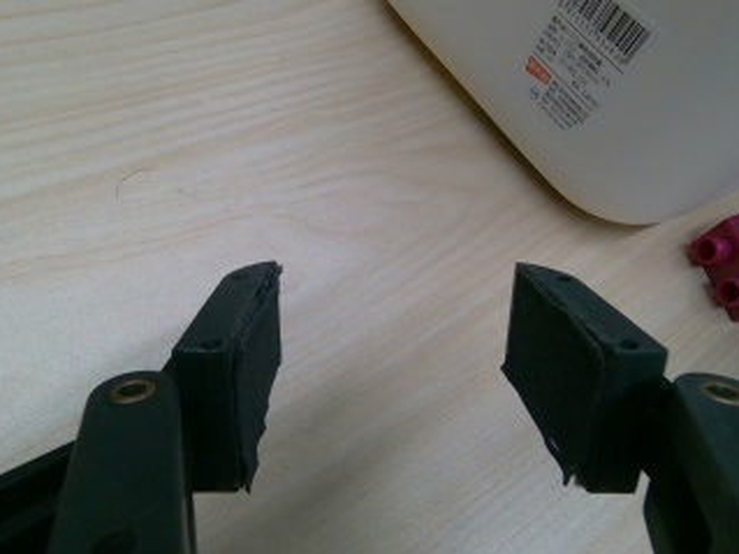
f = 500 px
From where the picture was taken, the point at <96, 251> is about 133 millimeters away.
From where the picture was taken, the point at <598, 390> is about 73 millimeters away.
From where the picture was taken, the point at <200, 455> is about 71 millimeters away.
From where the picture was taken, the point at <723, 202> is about 199 millimeters away.
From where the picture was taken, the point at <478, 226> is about 166 millimeters away.
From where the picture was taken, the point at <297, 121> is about 172 millimeters away.
